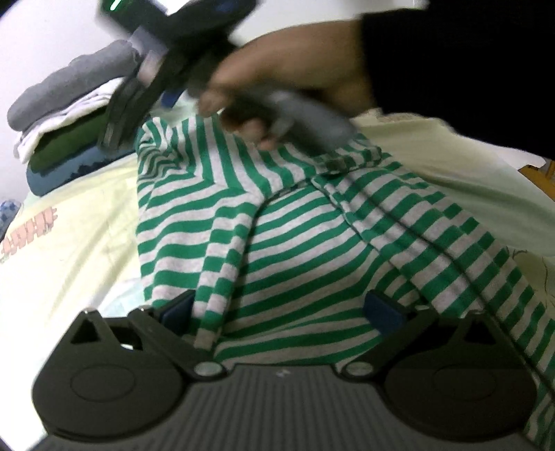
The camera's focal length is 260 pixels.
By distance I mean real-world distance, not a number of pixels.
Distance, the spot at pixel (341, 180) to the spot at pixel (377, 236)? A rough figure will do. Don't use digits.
six centimetres
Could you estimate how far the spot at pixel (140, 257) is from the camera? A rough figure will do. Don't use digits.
seventeen centimetres
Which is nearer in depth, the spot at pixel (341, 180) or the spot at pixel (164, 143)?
the spot at pixel (341, 180)
